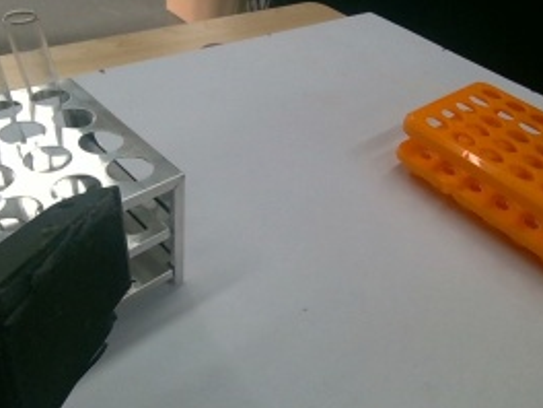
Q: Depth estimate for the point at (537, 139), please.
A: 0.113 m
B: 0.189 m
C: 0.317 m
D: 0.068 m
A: C: 0.317 m
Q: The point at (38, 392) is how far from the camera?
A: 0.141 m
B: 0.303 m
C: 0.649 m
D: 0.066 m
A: D: 0.066 m
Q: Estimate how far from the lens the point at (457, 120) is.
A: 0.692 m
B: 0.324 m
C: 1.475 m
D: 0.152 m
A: B: 0.324 m
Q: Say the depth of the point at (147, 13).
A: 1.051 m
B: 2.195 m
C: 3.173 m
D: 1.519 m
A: B: 2.195 m
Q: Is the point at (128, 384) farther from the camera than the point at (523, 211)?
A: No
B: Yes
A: A: No
